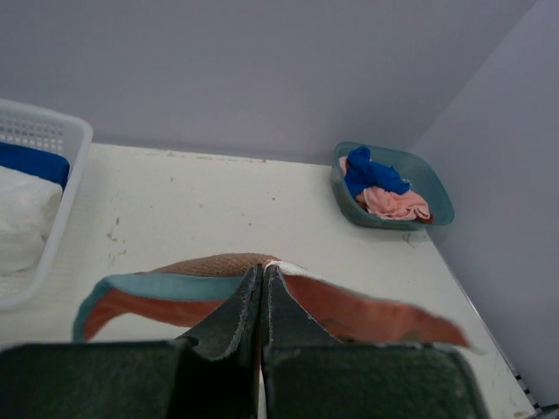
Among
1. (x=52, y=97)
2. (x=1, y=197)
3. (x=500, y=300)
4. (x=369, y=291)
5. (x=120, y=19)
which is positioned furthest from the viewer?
(x=500, y=300)

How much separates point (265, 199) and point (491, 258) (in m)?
0.590

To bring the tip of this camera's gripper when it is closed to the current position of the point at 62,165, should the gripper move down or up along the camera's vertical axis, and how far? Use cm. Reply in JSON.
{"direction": "up", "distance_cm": 10.1}

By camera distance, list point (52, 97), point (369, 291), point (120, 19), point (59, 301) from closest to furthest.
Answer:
point (59, 301), point (120, 19), point (52, 97), point (369, 291)

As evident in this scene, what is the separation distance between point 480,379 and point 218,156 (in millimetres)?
757

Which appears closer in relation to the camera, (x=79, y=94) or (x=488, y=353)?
(x=79, y=94)

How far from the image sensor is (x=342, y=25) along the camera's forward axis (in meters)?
0.671

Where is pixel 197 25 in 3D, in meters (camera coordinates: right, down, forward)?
(-0.152, -0.326, 0.589)

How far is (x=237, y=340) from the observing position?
7.3cm

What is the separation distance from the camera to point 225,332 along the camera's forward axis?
0.079 m

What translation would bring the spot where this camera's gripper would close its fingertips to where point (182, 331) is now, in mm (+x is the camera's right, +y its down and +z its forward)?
(-154, 163, 386)

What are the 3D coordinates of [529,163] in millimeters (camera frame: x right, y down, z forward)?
(570, -113, 784)

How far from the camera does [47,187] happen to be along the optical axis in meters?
0.484

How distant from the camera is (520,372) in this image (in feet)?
2.614

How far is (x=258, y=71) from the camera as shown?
69.5 centimetres

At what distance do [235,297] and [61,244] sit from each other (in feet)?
1.828

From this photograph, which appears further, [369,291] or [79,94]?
[369,291]

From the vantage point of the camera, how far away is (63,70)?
57.9 cm

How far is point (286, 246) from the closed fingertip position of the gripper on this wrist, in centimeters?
57.9

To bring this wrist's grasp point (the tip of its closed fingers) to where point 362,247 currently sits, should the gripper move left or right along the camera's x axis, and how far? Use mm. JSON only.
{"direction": "right", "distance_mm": 192}

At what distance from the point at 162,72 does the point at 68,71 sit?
15.4cm

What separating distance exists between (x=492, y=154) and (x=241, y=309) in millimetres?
953

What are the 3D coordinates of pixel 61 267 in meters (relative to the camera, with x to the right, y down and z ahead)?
(-0.345, 0.085, 0.520)

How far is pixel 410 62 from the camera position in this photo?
2.610ft

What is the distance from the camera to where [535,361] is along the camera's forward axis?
0.767 metres

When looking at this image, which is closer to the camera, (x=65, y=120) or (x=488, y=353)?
(x=65, y=120)

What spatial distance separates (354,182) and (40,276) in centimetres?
68.3
